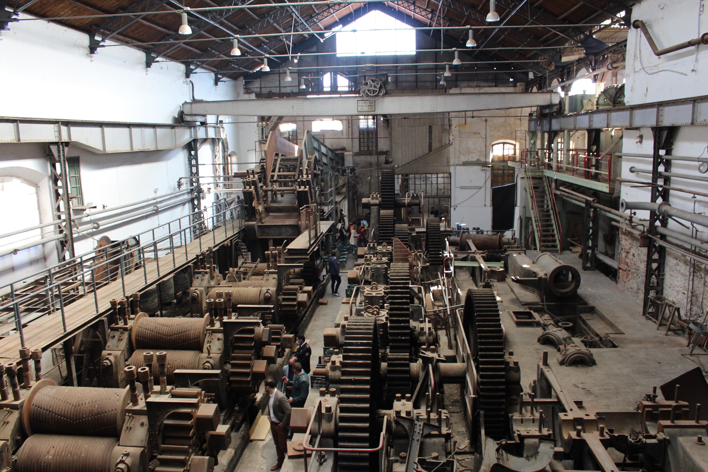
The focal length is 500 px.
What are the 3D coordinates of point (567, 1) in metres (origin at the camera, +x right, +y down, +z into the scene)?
(6.41, -7.05, 14.91)

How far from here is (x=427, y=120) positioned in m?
26.4

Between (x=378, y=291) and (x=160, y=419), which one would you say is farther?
(x=378, y=291)

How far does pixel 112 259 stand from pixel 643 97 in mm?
12205

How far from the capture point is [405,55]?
86.2 ft

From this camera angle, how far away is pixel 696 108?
961cm

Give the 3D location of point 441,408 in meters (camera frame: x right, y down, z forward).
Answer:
(1.24, 2.44, 7.02)

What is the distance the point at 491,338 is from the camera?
599 centimetres

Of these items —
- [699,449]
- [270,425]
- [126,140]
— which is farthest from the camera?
[126,140]

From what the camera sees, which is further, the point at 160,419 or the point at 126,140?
the point at 126,140

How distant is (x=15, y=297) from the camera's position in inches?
365

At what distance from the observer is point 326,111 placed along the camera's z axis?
18.8 metres

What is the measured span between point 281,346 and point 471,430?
14.0ft

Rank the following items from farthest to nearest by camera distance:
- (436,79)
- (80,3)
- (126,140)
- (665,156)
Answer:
(436,79)
(126,140)
(80,3)
(665,156)

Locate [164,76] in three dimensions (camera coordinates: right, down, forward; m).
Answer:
(-7.14, -5.99, 18.67)

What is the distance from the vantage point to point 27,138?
11133 mm

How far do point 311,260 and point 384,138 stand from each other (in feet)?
48.1

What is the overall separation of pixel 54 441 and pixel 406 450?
373 cm

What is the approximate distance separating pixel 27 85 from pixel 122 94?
4.28 m

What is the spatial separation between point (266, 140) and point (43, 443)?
13.1 m

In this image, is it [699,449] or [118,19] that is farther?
[118,19]

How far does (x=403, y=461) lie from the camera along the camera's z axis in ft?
16.1

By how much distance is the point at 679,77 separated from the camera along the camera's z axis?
10.4m
